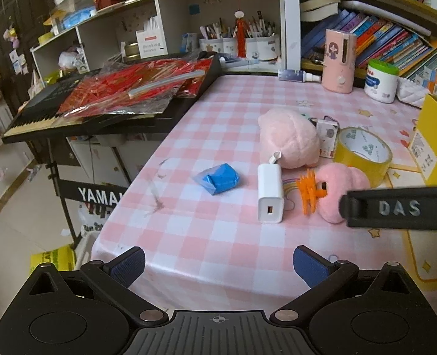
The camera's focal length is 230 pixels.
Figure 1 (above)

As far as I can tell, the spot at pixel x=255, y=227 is 0.24m from the camera.
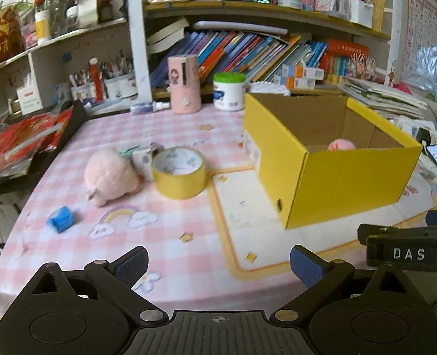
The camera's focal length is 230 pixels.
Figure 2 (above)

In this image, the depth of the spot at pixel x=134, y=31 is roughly 0.52m.
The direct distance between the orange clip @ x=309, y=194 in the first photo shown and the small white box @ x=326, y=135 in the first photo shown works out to 0.12m.
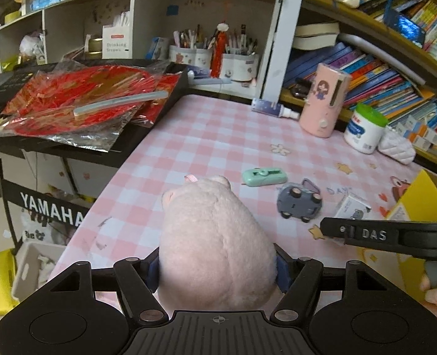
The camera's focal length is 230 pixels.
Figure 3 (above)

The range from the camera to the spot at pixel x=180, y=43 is 0.64m.
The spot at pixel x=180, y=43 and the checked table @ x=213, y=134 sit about 0.43m from each other.
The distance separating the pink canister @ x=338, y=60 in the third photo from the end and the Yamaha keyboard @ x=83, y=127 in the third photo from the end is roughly 0.64m.
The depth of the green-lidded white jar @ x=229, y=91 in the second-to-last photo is 0.59m.
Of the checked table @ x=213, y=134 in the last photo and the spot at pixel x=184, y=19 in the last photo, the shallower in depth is the checked table @ x=213, y=134 in the last photo.
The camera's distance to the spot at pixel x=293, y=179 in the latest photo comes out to 0.36m.
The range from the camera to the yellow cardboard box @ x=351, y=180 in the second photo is 0.25m.
